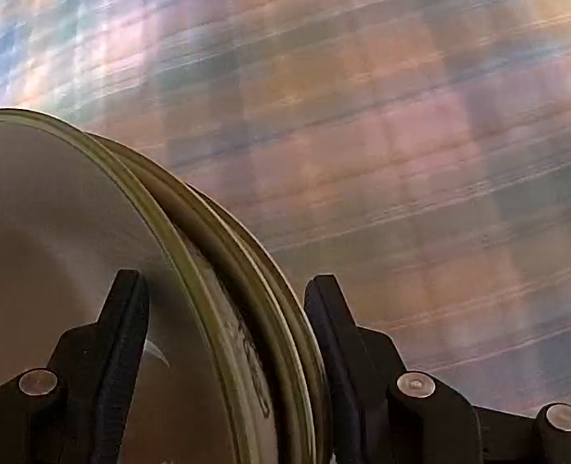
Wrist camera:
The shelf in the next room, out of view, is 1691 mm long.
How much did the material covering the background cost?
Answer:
Can't tell from the photo
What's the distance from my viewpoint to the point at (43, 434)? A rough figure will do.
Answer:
0.07 m
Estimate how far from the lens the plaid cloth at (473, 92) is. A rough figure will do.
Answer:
0.24 m
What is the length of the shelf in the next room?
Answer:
The shelf in the next room is 1691 mm long.
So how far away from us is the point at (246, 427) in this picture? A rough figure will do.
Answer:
0.08 m
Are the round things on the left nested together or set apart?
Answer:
Nested together
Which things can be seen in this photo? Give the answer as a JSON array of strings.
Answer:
["round rimmed dishes", "plaid cloth", "black gripper fingers"]
